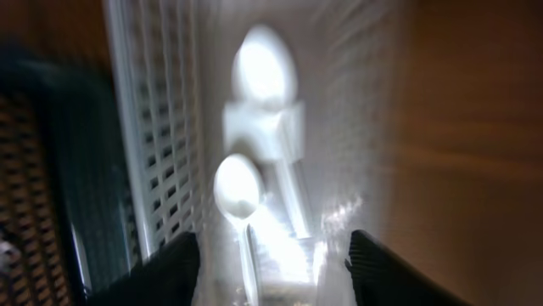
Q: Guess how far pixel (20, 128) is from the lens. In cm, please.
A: 20.9 cm
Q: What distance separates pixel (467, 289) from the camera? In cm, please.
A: 24.2 cm
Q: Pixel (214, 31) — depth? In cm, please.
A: 20.5 cm
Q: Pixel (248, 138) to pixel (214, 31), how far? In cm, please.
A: 8.6 cm
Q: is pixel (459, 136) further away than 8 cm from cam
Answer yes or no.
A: yes
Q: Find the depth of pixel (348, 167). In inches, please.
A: 8.8 in
